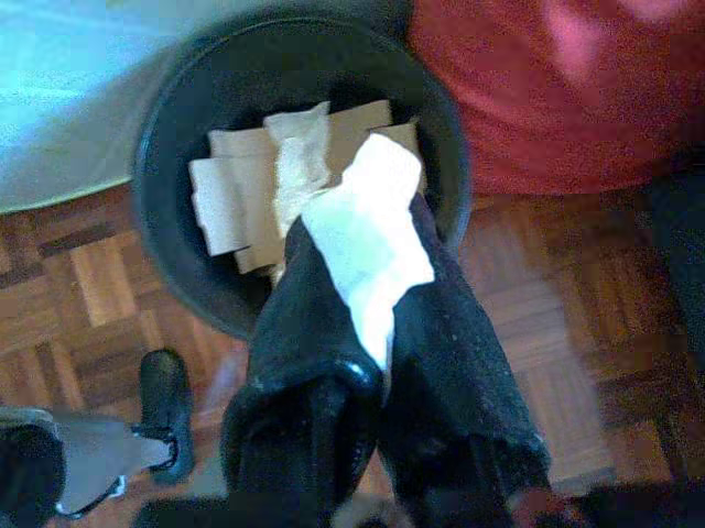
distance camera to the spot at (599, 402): 68.1 cm
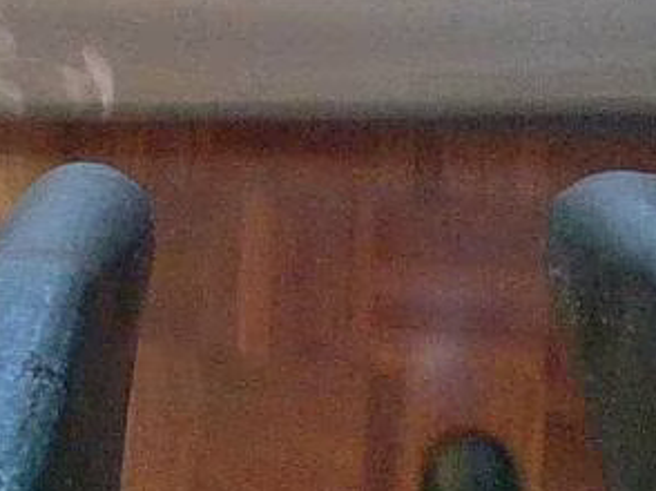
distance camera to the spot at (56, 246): 7.7 cm
